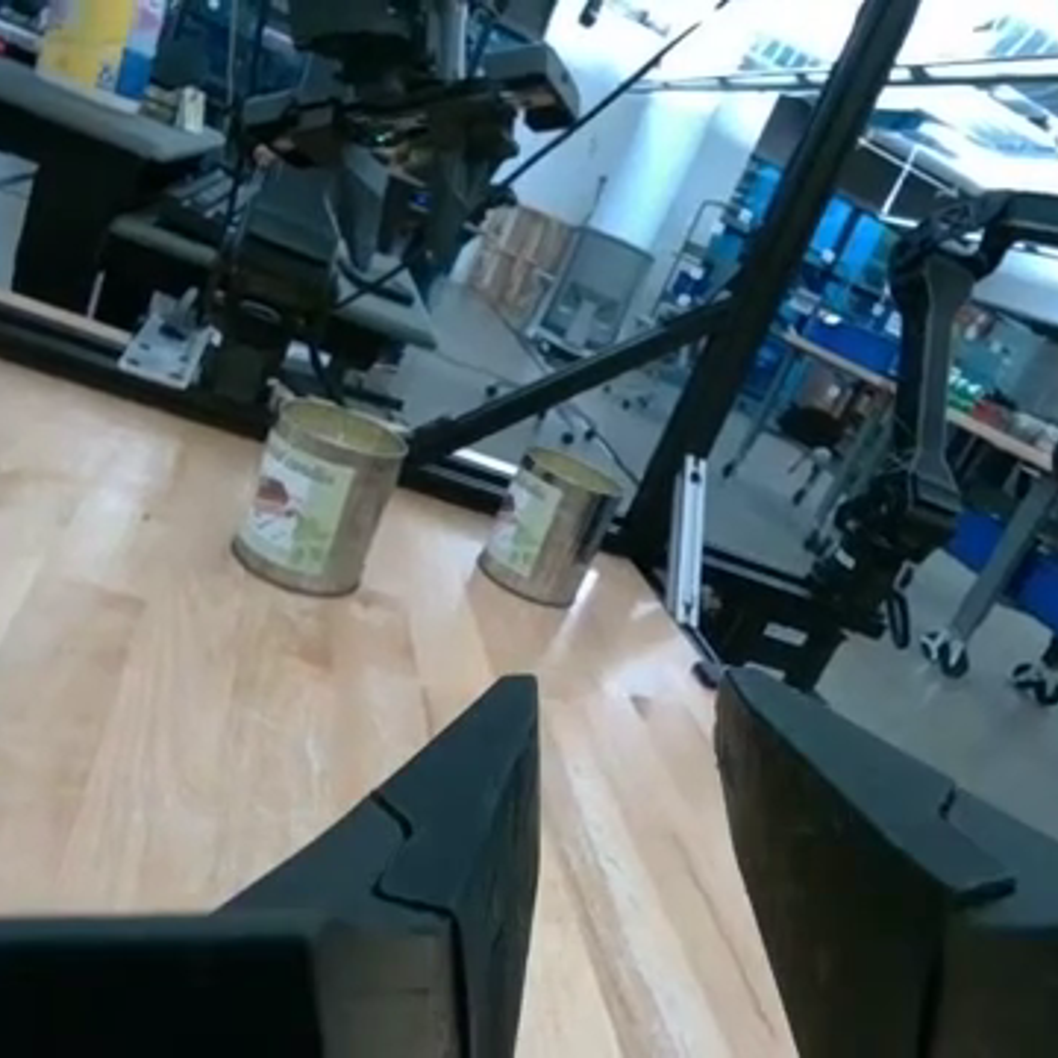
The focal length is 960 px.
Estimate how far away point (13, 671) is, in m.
0.371
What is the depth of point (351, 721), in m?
0.435
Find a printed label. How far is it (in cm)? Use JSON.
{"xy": [295, 518], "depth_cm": 51.6}
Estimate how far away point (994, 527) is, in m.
3.840
